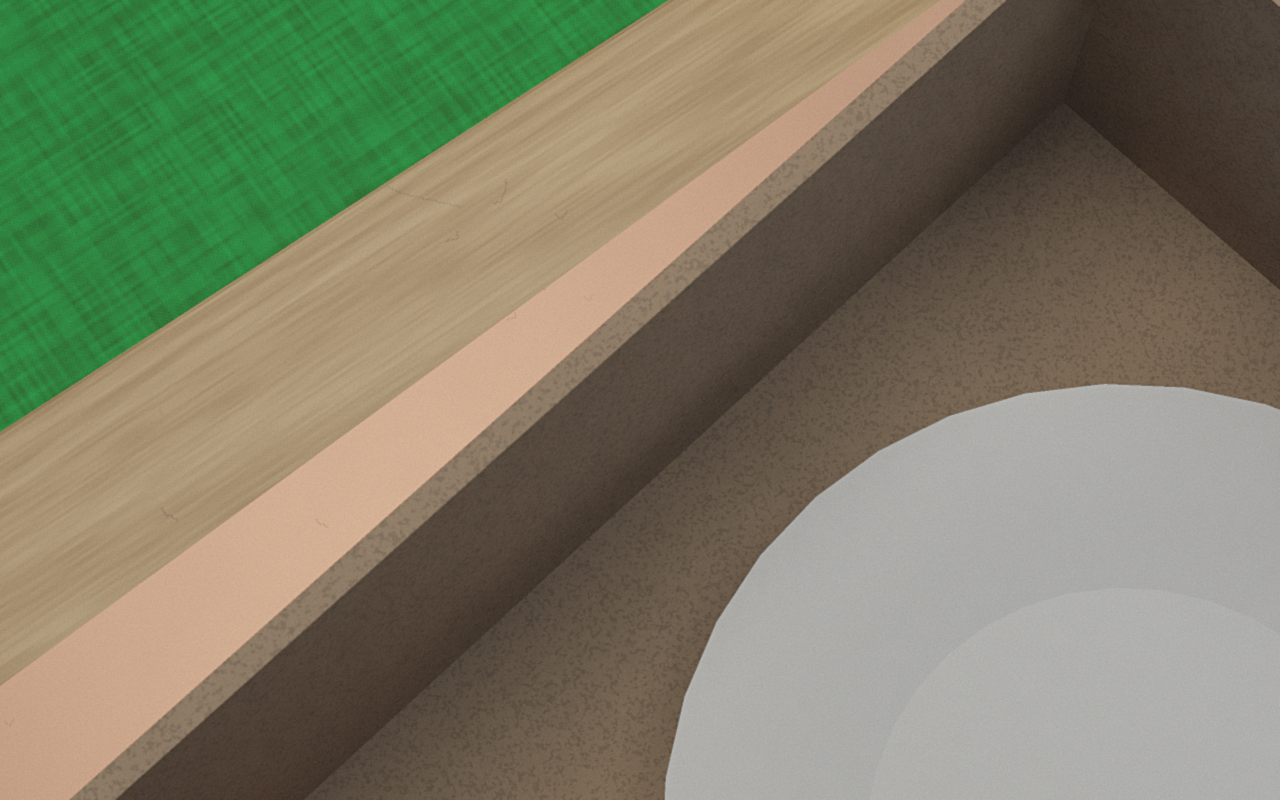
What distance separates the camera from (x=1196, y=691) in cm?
61.5

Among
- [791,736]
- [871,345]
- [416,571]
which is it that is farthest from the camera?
[871,345]

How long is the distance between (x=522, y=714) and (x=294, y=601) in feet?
0.409

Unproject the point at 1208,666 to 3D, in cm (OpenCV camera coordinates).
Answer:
(15.3, 7.2, 61.8)

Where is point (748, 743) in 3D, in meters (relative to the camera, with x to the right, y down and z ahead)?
(0.029, 0.090, 0.603)

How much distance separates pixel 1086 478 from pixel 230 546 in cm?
23.9

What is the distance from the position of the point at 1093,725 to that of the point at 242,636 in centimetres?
23.3

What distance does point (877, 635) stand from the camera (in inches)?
24.31

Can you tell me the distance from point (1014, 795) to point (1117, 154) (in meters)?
0.194

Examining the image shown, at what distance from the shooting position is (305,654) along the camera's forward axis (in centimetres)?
52.5

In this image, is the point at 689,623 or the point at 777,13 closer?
the point at 689,623

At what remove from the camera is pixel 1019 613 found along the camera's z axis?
62.4cm

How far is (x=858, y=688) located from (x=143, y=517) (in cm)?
20.7

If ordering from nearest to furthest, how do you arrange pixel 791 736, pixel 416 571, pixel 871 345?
pixel 416 571 < pixel 791 736 < pixel 871 345

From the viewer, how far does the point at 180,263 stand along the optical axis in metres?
1.384

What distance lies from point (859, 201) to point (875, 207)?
0.017 m

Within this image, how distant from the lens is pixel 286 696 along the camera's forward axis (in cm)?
53.7

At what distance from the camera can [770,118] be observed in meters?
0.686

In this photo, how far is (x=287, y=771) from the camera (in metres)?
0.584

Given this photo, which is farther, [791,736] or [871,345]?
[871,345]

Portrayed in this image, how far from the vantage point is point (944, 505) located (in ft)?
2.047

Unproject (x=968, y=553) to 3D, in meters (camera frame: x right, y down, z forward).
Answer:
(0.089, 0.042, 0.624)
